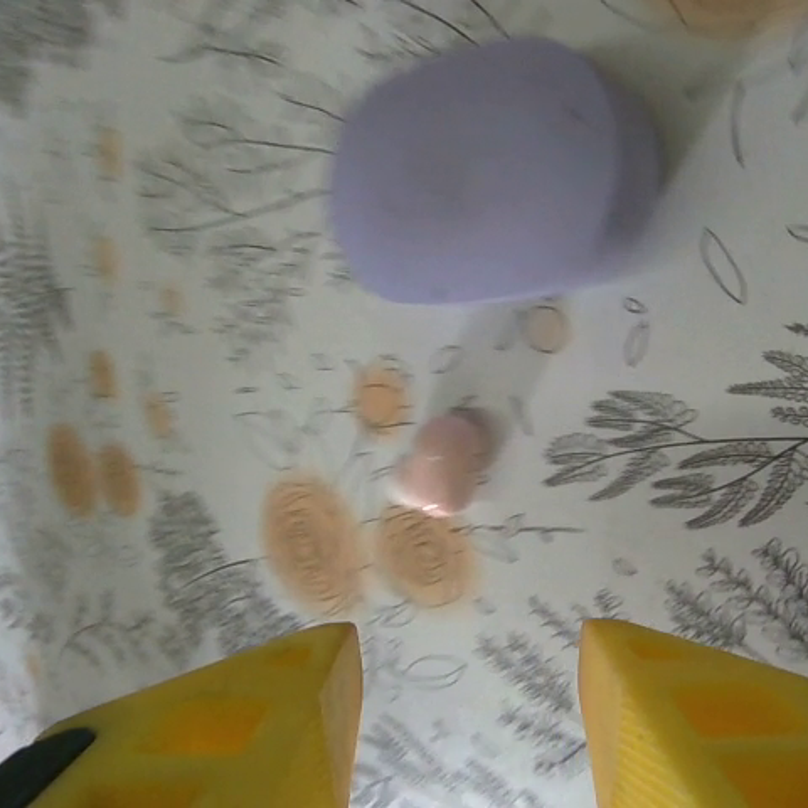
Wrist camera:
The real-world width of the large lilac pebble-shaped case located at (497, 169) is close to 3.8 cm.
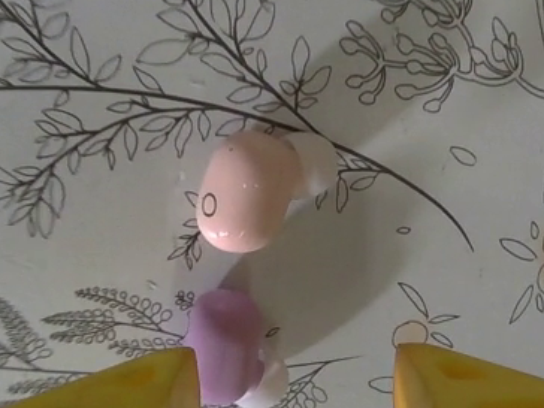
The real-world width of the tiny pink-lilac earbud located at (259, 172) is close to 1.5 cm.
